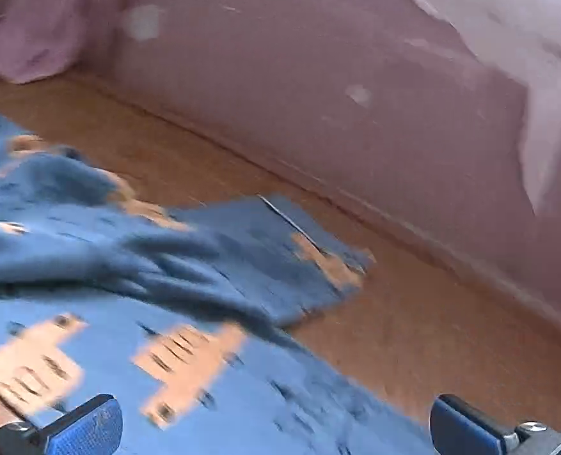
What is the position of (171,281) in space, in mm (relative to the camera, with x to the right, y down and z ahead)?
(-66, 32, 283)

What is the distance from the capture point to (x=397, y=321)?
0.38 metres

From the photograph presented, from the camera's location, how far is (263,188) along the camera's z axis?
1.683 ft

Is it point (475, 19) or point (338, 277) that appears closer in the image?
point (338, 277)

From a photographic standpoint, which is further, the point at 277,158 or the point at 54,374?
the point at 277,158

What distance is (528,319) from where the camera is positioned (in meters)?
0.51

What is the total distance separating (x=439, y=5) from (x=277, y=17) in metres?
0.21

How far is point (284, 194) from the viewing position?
52.6 cm

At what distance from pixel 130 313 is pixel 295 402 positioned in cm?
11.0

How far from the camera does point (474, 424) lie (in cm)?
10.0

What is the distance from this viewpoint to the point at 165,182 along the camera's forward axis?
43.0 cm

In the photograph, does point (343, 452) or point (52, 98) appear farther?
point (52, 98)

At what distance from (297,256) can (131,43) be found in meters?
0.48

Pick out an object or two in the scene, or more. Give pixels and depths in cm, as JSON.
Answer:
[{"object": "orange-brown floor", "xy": [431, 304], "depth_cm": 43.6}, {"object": "wall", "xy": [334, 3], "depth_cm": 57.8}]

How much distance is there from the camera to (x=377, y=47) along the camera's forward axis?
1.883ft

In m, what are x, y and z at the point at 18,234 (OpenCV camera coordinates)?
(-0.151, 0.000, 0.248)

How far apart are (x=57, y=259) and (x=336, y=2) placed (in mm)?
493

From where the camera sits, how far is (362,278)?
0.42m
